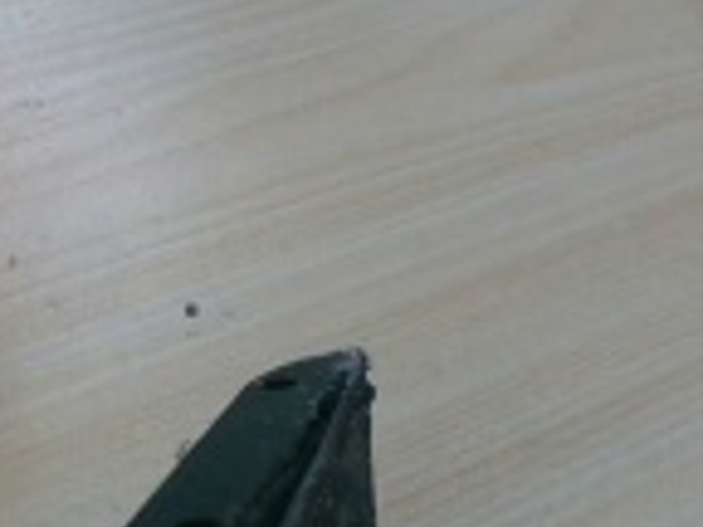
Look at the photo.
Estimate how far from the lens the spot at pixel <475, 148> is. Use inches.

9 in

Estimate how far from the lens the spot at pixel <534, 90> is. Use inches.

9 in

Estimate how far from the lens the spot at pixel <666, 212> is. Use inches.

8 in

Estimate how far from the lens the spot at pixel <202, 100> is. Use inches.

10 in

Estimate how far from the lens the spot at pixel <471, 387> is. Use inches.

7 in

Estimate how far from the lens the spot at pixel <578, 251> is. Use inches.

8 in

